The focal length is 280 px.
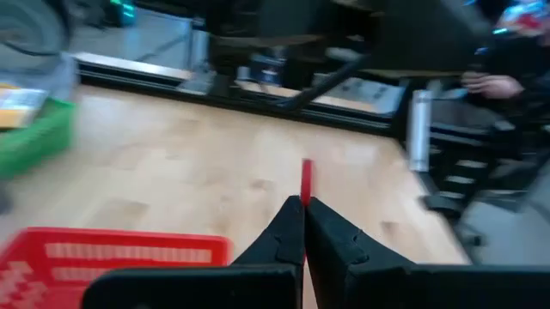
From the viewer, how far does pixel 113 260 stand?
21.7 centimetres

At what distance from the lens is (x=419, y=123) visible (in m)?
0.505

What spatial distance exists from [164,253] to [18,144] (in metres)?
0.227

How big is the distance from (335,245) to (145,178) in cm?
33.9

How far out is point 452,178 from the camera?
604 mm

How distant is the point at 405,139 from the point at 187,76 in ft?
1.599

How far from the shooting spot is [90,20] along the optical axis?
12.393 feet

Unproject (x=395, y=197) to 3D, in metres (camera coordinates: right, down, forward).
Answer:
(0.173, 0.059, 0.405)

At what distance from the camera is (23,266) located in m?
0.196

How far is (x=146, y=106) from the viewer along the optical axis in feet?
1.695

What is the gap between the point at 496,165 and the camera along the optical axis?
22.87 inches

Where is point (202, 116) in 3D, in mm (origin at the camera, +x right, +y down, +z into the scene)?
(-140, -77, 520)

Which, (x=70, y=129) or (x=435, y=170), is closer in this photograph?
(x=70, y=129)

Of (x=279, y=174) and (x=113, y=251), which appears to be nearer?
(x=113, y=251)

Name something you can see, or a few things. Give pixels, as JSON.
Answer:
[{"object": "red rubber band", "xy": [306, 179]}]

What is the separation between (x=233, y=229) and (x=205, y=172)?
4.31 inches

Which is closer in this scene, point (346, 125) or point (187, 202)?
point (187, 202)

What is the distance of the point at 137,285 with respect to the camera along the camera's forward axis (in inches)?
1.36
